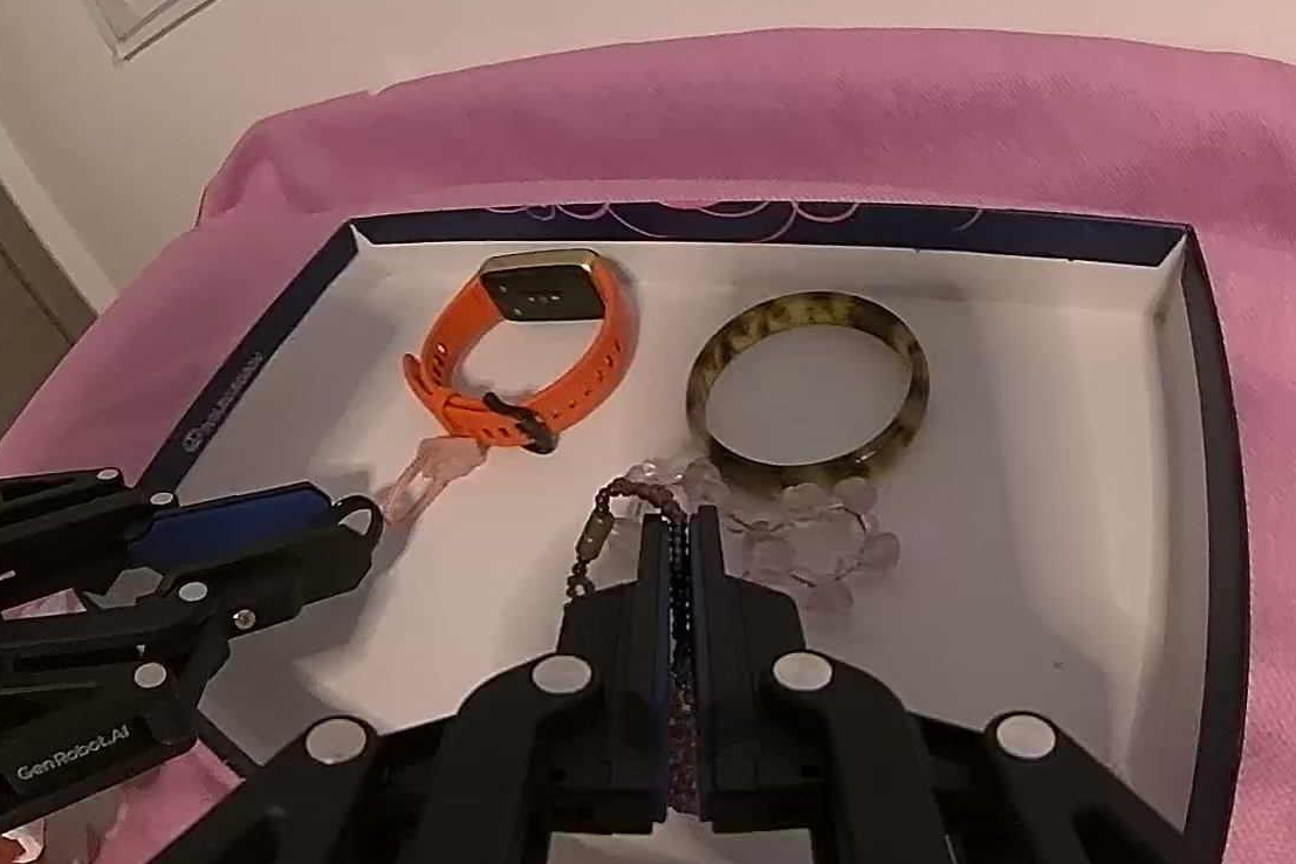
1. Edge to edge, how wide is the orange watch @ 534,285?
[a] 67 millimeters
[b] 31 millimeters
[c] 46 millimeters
a
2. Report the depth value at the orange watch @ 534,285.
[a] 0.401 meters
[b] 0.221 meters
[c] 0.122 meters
b
